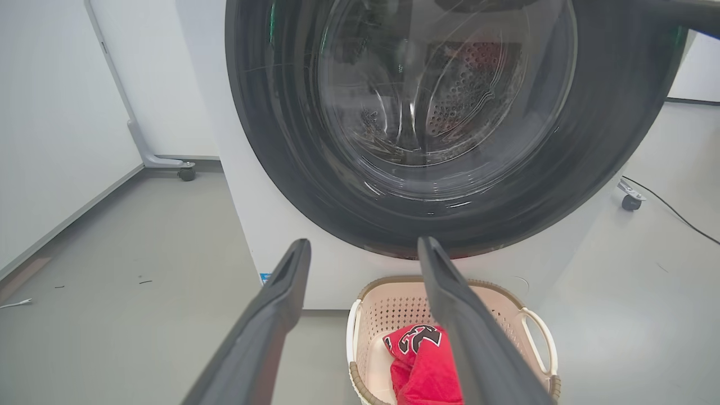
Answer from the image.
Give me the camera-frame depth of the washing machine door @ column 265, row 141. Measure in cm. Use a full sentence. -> The z-distance from the camera to the washing machine door @ column 265, row 141 is 34.5 cm.
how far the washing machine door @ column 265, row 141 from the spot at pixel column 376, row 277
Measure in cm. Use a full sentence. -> The estimated distance from the spot at pixel column 376, row 277 to the washing machine door @ column 265, row 141 is 29.6 cm.
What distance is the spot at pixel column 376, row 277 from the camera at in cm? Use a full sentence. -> The distance from the camera to the spot at pixel column 376, row 277 is 49.9 cm.
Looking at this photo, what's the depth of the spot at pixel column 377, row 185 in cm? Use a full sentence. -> The depth at the spot at pixel column 377, row 185 is 39.7 cm.
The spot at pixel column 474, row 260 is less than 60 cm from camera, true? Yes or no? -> Yes.
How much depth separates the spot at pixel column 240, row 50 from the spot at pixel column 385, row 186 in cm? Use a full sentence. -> The depth offset of the spot at pixel column 385, row 186 relative to the spot at pixel column 240, row 50 is 11.3 cm.
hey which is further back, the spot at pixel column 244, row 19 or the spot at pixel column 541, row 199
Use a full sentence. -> Checking the spot at pixel column 244, row 19 against the spot at pixel column 541, row 199, the farther from the camera turns out to be the spot at pixel column 541, row 199.
